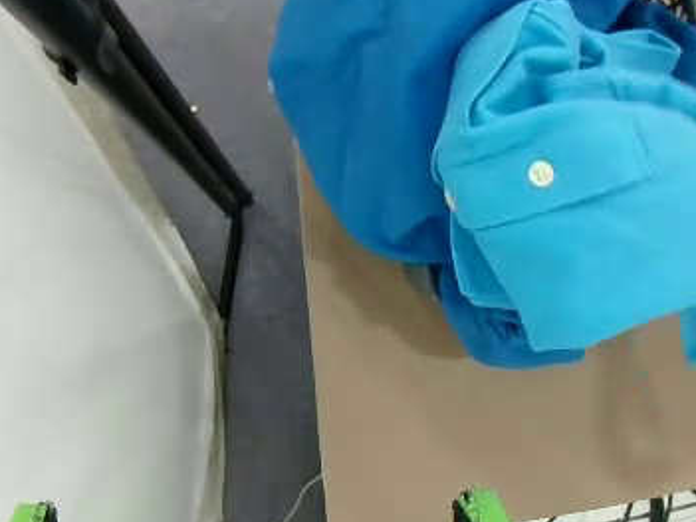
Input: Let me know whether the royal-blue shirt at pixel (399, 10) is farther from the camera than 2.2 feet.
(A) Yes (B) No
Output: B
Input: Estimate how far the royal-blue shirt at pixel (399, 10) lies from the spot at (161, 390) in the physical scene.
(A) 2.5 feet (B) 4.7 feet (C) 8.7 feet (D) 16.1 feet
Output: A
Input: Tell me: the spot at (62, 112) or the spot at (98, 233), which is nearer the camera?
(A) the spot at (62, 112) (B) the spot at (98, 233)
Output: B
